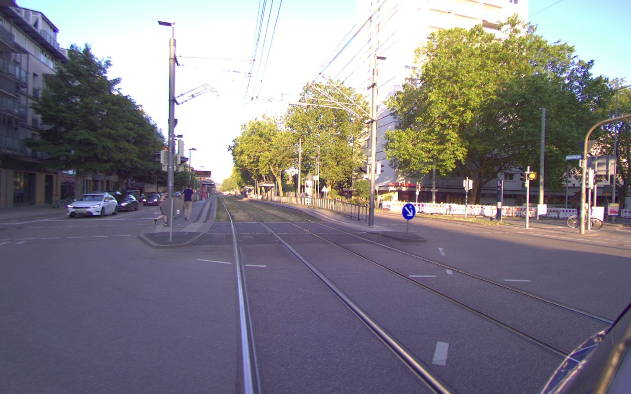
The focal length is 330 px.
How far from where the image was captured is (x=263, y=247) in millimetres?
8939

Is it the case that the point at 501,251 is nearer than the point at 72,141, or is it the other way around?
the point at 501,251

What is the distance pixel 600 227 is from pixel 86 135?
121 feet

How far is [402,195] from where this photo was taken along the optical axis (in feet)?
191

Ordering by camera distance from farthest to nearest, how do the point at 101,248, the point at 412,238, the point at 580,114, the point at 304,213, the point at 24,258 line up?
the point at 580,114, the point at 304,213, the point at 412,238, the point at 101,248, the point at 24,258

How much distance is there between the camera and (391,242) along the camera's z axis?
1063 centimetres

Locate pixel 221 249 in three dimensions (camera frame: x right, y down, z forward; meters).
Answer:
(-2.47, 1.33, 8.61)

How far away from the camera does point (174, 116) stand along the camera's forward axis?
1429 centimetres

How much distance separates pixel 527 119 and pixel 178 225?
1302 inches

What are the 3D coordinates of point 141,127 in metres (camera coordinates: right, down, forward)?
(-23.64, -9.13, 44.56)

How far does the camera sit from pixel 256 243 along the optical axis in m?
9.76

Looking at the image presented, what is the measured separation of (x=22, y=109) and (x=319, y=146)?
37264 millimetres

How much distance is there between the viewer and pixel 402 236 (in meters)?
11.3

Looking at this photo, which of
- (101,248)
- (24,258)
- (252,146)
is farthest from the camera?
(252,146)

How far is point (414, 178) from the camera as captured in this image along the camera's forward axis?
52848mm

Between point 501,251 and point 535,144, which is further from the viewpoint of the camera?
point 535,144

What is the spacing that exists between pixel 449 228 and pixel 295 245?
10.4m

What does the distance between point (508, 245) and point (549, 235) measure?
555 centimetres

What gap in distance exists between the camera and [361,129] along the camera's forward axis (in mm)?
61819

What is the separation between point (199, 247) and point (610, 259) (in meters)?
10.6

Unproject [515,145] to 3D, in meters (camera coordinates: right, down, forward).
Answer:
(20.68, -5.13, 34.37)

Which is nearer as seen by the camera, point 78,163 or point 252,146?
point 78,163

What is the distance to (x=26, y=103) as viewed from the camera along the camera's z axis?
27.0 meters
